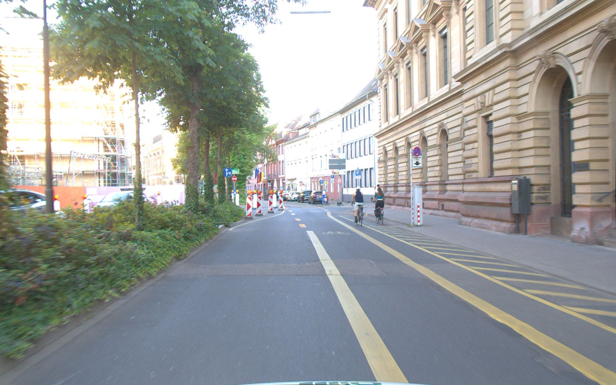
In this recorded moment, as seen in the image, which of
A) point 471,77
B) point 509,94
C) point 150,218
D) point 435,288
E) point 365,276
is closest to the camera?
point 435,288

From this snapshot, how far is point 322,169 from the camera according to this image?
7818 cm

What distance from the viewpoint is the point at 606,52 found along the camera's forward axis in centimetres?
1258

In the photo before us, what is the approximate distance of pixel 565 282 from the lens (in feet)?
28.9

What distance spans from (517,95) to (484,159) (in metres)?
3.22

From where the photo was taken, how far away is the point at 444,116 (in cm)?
2605

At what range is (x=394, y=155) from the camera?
3738cm

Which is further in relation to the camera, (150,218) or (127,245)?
(150,218)

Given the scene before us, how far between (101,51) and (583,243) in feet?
39.3

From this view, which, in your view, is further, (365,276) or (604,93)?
(604,93)

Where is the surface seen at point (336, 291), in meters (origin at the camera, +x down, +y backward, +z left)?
(1.45, -7.73, -0.34)

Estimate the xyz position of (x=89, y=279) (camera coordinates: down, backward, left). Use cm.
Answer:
(114, -684, 295)

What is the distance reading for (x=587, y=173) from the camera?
1306 centimetres

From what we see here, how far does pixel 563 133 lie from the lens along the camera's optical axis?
51.4 feet

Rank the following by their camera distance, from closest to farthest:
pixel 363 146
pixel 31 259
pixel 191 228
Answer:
pixel 31 259
pixel 191 228
pixel 363 146

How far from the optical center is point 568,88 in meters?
15.4

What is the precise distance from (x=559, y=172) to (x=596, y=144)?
278cm

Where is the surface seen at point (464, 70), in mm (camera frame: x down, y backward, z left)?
(-4360, -19904, -5818)

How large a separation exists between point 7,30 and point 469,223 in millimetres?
17359

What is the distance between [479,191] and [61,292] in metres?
16.3

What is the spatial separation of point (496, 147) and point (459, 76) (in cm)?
407

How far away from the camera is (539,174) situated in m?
15.7

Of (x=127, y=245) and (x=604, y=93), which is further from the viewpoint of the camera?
(x=604, y=93)
